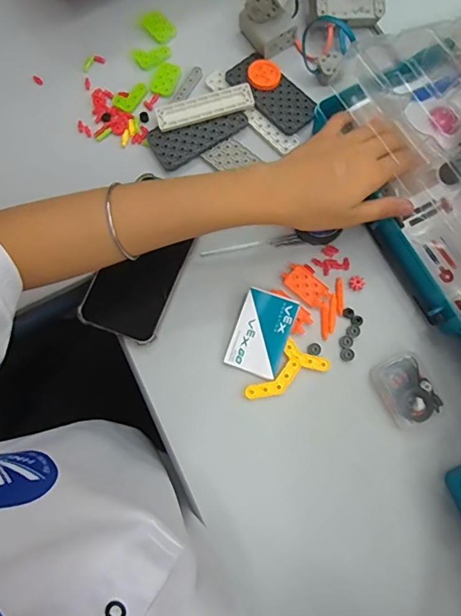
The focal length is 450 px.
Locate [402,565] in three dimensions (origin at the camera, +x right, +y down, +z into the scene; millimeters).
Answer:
(149, 223, 392)

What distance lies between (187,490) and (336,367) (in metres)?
0.18

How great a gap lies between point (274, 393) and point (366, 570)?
0.552 ft

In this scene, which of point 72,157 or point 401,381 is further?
point 72,157

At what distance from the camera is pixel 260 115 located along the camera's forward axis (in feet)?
1.58

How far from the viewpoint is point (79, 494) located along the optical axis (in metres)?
0.27

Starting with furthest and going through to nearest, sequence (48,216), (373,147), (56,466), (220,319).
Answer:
(220,319), (373,147), (48,216), (56,466)

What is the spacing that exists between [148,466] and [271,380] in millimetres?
133

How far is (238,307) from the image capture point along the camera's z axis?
44.2cm

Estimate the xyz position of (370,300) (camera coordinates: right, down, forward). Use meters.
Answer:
(0.136, -0.007, 0.439)

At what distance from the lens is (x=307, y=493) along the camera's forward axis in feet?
1.32

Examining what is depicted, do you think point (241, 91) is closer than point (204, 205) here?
No

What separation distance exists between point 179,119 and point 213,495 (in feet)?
1.23

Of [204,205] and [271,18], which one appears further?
[271,18]

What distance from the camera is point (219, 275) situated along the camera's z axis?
45.1cm

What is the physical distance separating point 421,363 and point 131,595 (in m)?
0.31

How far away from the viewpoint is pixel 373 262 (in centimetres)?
44.9

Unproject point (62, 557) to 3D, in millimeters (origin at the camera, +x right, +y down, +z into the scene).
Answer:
(-88, 130, 236)

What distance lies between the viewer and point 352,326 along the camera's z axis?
0.43m

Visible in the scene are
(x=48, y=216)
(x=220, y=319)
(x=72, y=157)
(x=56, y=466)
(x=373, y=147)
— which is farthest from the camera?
(x=72, y=157)

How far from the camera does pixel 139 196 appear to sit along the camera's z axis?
1.155 ft

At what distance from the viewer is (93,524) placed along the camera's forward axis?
0.26m

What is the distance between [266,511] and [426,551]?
14.1 centimetres
